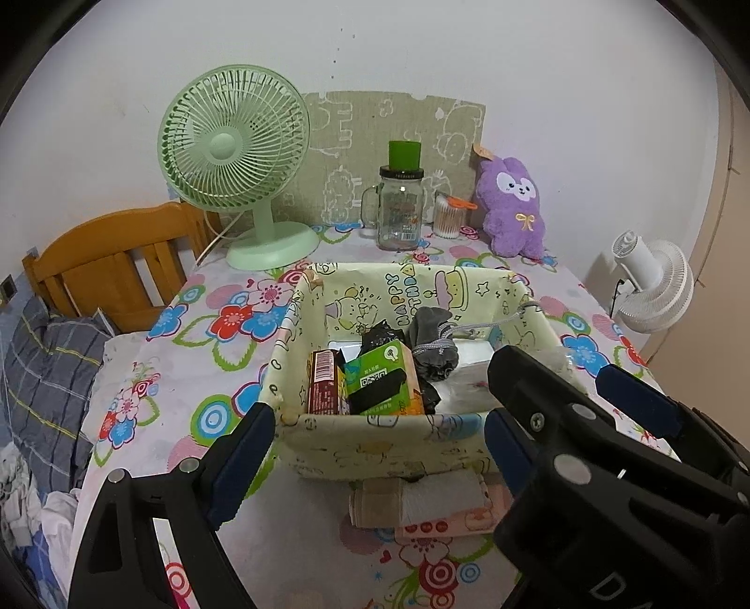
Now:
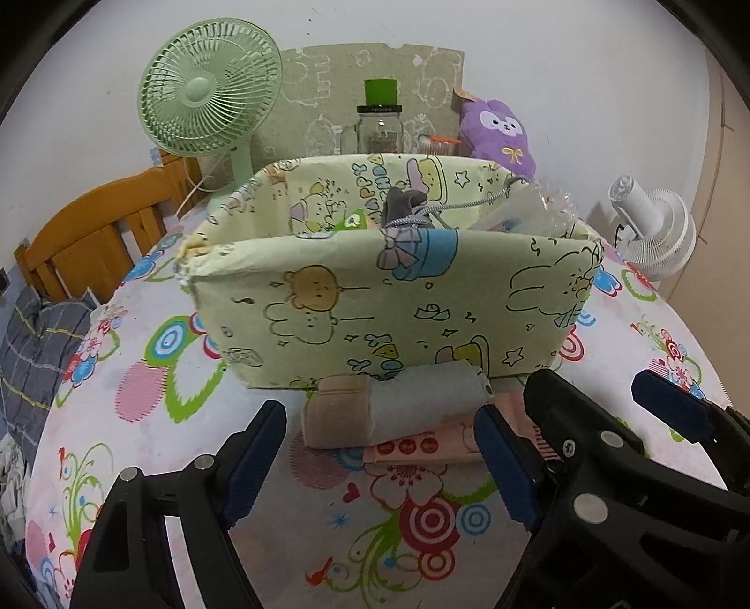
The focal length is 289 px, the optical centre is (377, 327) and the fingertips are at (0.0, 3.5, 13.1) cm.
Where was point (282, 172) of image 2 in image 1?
[319, 276]
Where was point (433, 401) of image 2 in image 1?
[447, 502]
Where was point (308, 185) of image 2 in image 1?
[343, 289]
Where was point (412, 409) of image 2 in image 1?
[432, 506]
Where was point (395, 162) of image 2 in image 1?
[425, 274]
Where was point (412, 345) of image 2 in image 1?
[435, 464]
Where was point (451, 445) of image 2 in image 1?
[457, 526]
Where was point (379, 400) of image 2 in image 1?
[409, 500]
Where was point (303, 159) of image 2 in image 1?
[340, 264]
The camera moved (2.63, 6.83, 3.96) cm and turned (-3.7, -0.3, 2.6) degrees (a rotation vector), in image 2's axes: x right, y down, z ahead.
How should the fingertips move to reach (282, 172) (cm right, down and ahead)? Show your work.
In image 1: (319, 276)
Lens distortion: too large to triangulate
Depth by eye: about 20.2 cm
Right of the camera: about -7.8 cm
Down from the camera: about -12.7 cm
From the fingertips = (right, down, depth) - fingertips = (-7.8, -12.7, 20.2) - (0.0, 3.5, 13.1) = (-7.8, -16.2, 7.1) cm
Is that point where the fingertips would close? no
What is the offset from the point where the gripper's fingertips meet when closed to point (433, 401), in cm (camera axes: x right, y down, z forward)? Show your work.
In image 1: (447, 502)
Lens distortion: too large to triangulate
Depth by eye: about 13.1 cm
Right of the camera: about 2.6 cm
Down from the camera: about 3.5 cm
From the fingertips = (right, down, depth) - fingertips = (2.6, 3.5, 13.1) - (0.0, 3.5, 13.1) = (2.6, 0.0, 0.0) cm
Is that point where the fingertips would close? maybe
